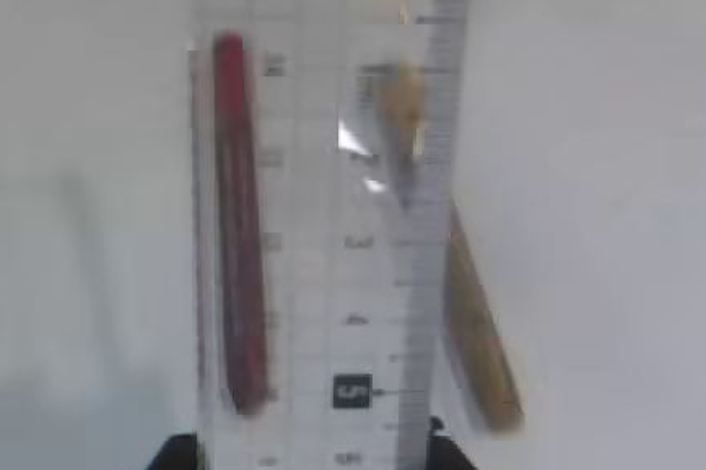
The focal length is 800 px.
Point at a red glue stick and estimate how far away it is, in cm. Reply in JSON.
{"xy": [238, 246], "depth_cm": 10.4}
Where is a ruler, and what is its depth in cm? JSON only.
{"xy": [327, 246], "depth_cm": 10.2}
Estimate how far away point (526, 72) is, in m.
0.29
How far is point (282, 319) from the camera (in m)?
0.11
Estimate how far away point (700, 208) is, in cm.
28.6
